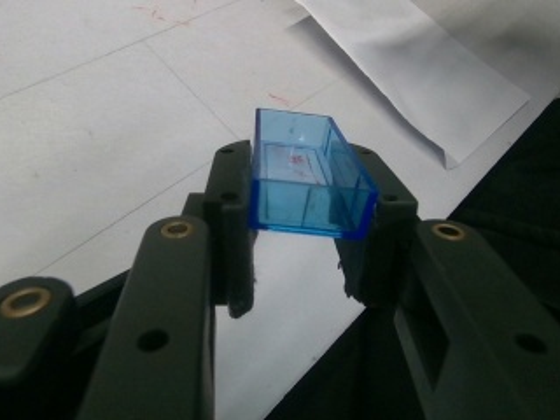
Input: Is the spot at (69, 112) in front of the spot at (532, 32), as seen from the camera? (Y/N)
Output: Y
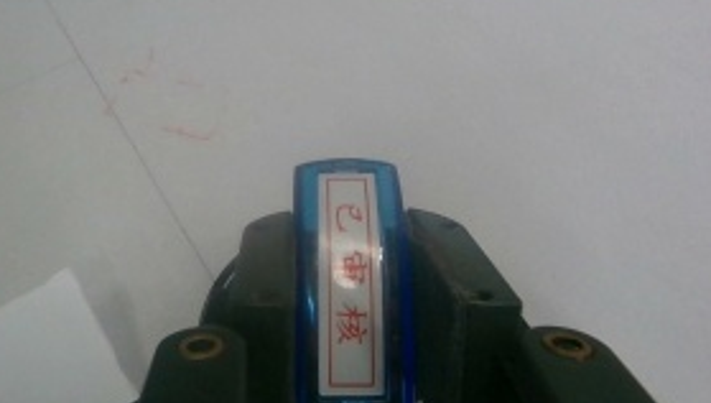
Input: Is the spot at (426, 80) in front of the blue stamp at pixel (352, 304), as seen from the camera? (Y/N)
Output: N
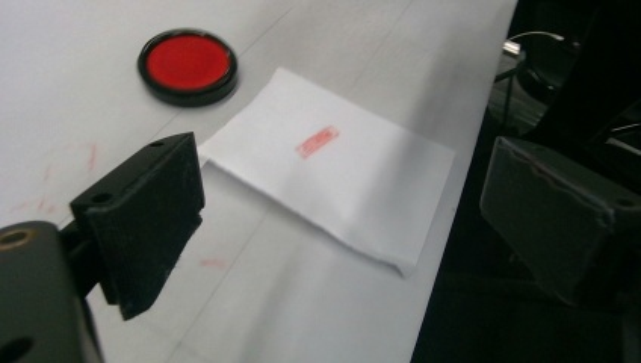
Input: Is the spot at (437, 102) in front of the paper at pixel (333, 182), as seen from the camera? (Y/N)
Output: N
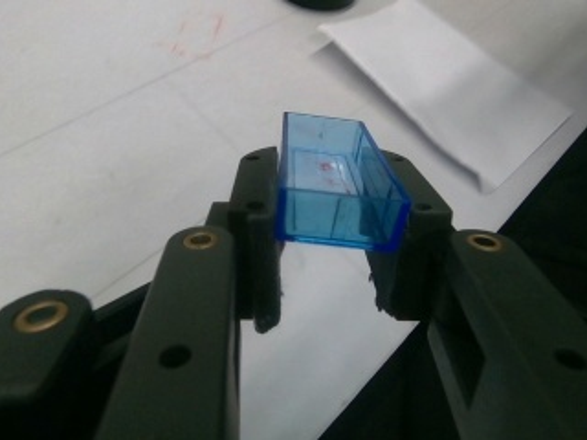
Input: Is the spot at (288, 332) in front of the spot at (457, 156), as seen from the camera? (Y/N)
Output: Y
